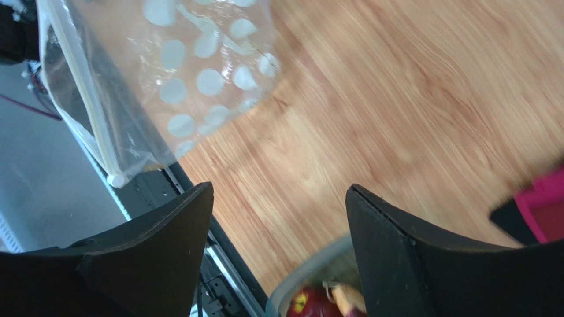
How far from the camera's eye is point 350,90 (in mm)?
369

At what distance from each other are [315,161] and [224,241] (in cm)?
21.8

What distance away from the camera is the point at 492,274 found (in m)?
0.048

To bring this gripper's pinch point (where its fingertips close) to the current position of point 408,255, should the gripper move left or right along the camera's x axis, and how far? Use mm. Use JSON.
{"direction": "right", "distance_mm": 36}

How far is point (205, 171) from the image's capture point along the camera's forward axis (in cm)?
46.3

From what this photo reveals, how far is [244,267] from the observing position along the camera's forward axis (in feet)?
1.567

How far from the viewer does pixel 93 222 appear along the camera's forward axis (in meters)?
0.568

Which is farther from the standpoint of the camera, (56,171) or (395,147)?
(56,171)

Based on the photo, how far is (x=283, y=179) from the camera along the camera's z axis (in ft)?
1.374

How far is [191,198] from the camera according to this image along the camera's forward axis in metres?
0.120

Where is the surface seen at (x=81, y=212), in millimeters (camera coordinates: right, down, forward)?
(-404, 114, 576)

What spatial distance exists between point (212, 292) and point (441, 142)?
42.3cm

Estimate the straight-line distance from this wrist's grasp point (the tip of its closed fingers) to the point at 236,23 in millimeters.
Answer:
252

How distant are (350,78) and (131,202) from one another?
1.428 ft

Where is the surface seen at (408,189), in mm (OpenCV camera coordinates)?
(167, 41, 363)

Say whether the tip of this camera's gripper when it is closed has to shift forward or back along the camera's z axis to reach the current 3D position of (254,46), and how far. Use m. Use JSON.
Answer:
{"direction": "forward", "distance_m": 0.193}

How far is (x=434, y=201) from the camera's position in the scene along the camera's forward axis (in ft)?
1.165

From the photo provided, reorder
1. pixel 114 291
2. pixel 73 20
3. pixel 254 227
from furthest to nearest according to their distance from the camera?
pixel 254 227
pixel 73 20
pixel 114 291

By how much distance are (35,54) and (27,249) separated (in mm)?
468

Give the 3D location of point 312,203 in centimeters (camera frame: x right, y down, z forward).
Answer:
(4.9, 6.7, 41.0)

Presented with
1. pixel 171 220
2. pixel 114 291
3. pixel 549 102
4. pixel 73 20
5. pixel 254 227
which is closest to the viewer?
pixel 114 291

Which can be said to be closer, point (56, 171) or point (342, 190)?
point (342, 190)

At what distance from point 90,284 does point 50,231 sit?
0.747 metres

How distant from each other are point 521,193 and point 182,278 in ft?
1.194

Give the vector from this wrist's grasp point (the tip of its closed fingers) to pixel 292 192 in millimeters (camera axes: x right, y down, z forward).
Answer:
(22, 34, 268)

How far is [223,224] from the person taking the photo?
1.530 ft
